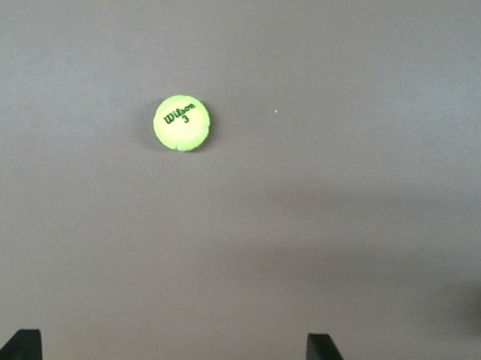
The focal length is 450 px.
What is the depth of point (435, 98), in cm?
58.6
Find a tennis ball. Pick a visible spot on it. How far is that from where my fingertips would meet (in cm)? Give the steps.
Where the fingertips would meet: pixel (174, 358), depth ≈ 16.4 cm
Tennis ball: pixel (182, 117), depth ≈ 53.2 cm
Ahead = object depth − fingertip depth = 53.2 − 16.4 = 36.8 cm
Right of the fingertips ≈ -1.4 cm
Down from the fingertips ≈ -14.7 cm
Total distance = √(ahead² + right² + down²) = √(36.8² + (-1.4)² + (-14.7)²) = 39.7 cm
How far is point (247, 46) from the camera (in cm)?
58.3
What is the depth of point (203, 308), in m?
0.623
